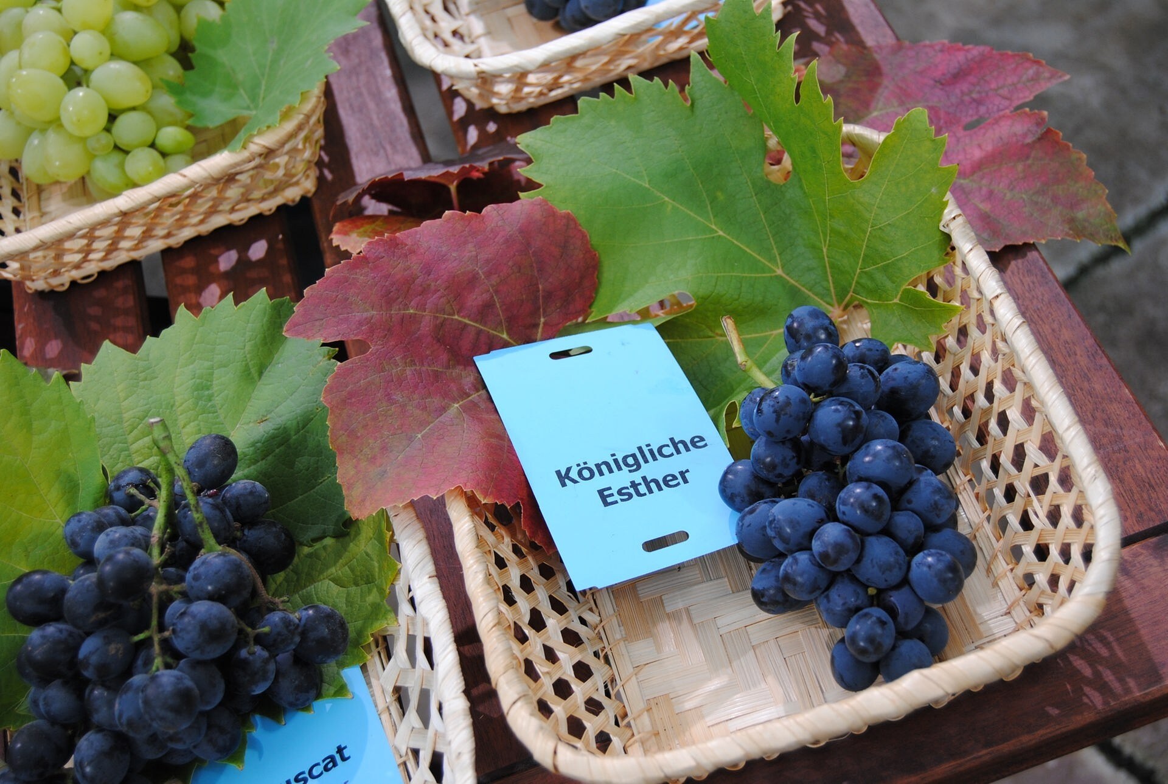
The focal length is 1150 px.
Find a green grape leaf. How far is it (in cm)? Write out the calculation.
Position in the image: (228, 402)
Endpoints: (106, 346), (336, 458)
Size in pixels = √((336 - 106)² + (458 - 346)²) = 256 px
Real size ≈ 9.5 cm
Depth = focal length · real size / size in pixels = 1150 · 9.5 / 256 = 42.7 cm
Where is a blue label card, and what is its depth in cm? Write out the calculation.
Position in the image: (612, 450)
Endpoints: (547, 340), (680, 562)
Size in pixels = √((680 - 547)² + (562 - 340)²) = 259 px
Real size ≈ 9.6 cm
Depth = focal length · real size / size in pixels = 1150 · 9.6 / 259 = 42.6 cm
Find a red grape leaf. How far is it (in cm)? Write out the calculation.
Position in the image: (437, 343)
Endpoints: (355, 514), (521, 201)
Size in pixels = √((521 - 355)² + (514 - 201)²) = 354 px
Real size ≈ 12.9 cm
Depth = focal length · real size / size in pixels = 1150 · 12.9 / 354 = 41.9 cm
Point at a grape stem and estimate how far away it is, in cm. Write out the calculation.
Position in the image: (184, 478)
Endpoints: (151, 418), (212, 551)
Size in pixels = √((212 - 151)² + (551 - 418)²) = 146 px
Real size ≈ 4.7 cm
Depth = focal length · real size / size in pixels = 1150 · 4.7 / 146 = 37.0 cm
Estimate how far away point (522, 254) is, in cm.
44.1
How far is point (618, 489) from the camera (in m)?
0.418
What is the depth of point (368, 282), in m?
0.413
